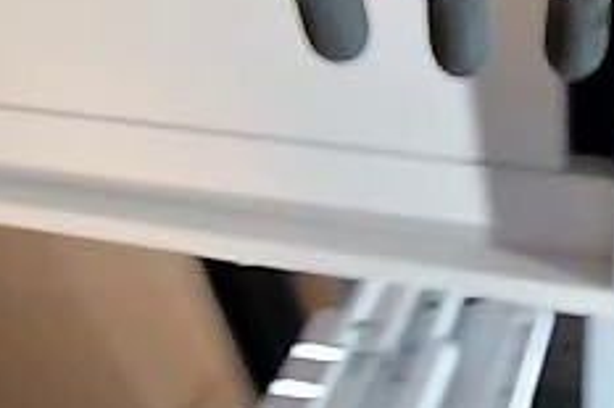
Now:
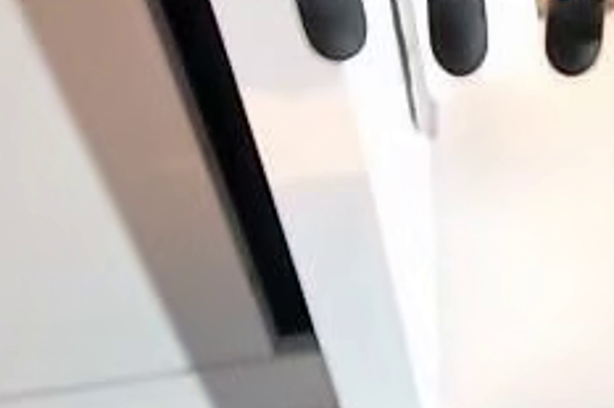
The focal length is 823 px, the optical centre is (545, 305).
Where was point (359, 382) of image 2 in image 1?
out of view
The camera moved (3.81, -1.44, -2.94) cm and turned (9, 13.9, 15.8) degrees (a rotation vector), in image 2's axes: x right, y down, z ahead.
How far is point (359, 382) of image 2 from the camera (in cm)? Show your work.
In image 1: out of view, so can't triangulate
Depth by eye ≈ 35.3 cm
